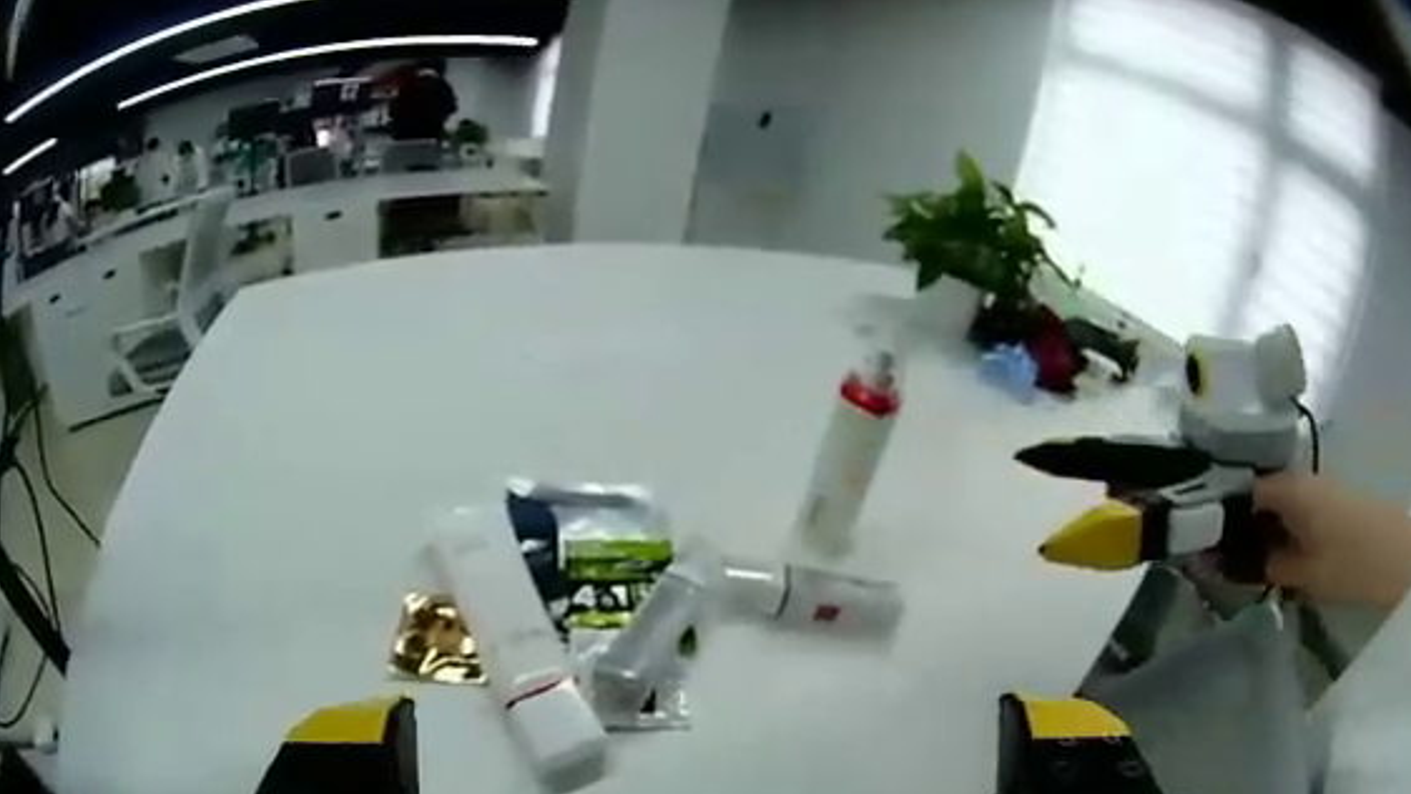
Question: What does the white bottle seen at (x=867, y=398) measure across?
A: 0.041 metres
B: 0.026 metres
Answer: A

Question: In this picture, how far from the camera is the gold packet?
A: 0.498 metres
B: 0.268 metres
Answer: B

